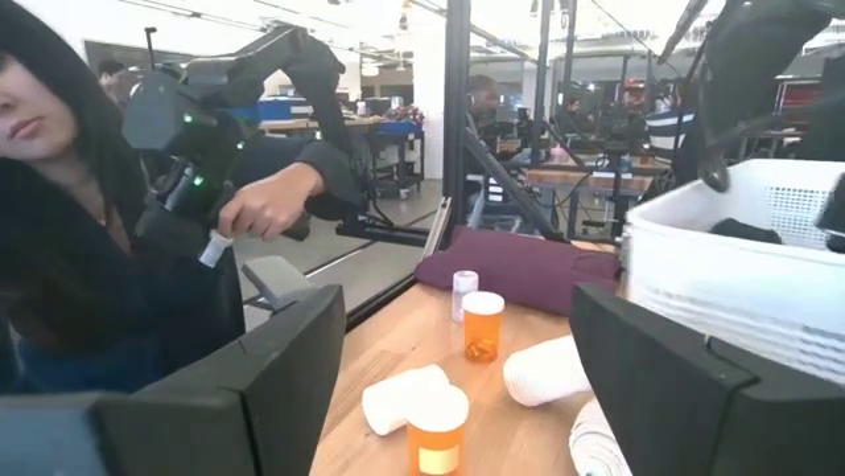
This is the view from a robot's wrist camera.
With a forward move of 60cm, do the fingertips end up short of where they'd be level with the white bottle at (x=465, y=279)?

no

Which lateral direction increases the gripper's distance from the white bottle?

left

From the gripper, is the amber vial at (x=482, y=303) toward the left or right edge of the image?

right

